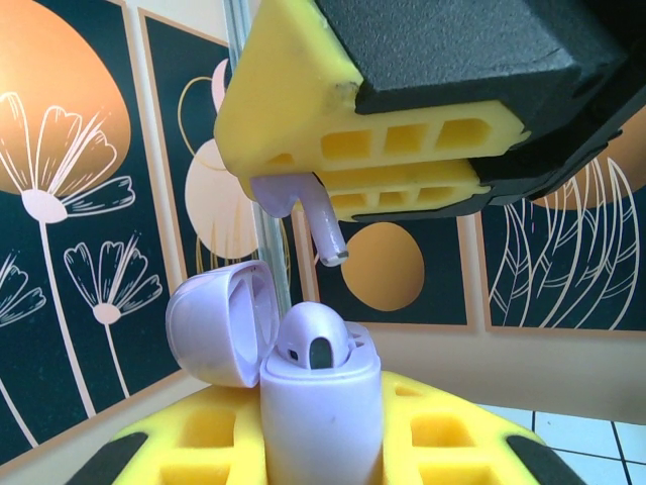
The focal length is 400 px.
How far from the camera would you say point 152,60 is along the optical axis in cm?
68.5

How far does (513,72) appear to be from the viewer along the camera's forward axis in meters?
0.063

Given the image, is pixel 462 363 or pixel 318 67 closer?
pixel 318 67

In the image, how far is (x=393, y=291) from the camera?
79.6cm

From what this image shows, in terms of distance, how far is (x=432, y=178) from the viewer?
0.102 metres

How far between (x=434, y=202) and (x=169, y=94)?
0.718 metres

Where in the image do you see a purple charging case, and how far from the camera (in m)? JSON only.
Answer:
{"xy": [323, 424], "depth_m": 0.061}

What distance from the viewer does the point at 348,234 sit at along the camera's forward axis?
0.826 m

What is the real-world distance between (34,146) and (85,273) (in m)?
0.180

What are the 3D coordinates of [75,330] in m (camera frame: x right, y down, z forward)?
(-0.339, 0.119, 0.545)

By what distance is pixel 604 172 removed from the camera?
1.958 ft

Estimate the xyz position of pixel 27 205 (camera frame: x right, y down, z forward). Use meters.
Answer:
(-0.375, -0.050, 0.504)

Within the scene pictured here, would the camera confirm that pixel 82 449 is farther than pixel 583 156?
Yes

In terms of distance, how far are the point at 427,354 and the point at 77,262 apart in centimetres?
62.0

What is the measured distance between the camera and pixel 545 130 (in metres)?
0.081

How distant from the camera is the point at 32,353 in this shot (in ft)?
1.637

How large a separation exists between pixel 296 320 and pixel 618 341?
0.735m

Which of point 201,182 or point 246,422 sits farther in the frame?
point 201,182
